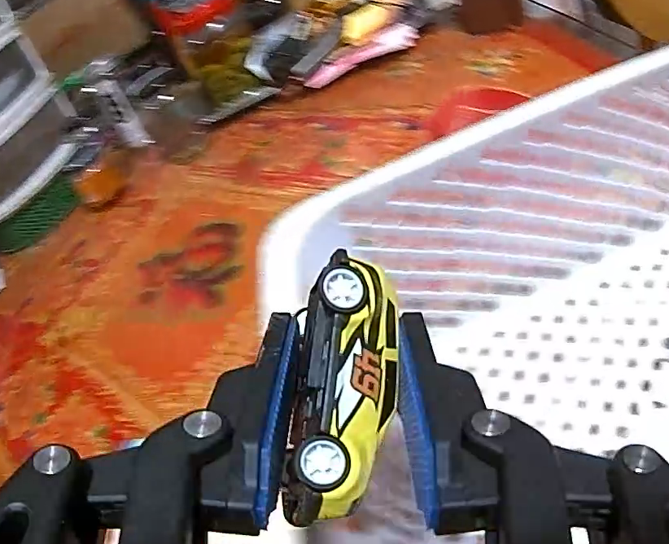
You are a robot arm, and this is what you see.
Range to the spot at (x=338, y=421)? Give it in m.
0.097

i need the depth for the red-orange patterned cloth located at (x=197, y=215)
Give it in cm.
51.2

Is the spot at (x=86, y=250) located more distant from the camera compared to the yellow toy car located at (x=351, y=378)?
yes

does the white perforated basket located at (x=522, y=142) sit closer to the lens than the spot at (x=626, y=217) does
yes

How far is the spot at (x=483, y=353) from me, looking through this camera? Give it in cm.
27.5

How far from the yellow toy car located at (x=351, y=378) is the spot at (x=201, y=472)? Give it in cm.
3.9

